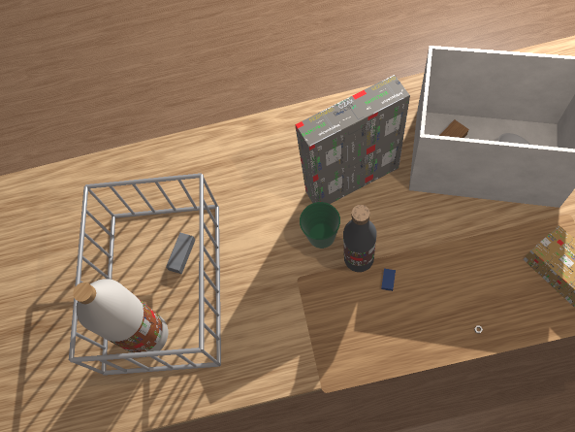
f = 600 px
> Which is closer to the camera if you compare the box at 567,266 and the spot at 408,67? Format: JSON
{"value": "box at 567,266"}
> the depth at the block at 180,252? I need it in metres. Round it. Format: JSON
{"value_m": 1.2}
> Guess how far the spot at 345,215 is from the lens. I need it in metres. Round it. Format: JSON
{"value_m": 1.2}
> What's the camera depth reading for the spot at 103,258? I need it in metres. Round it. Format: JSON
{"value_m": 1.3}
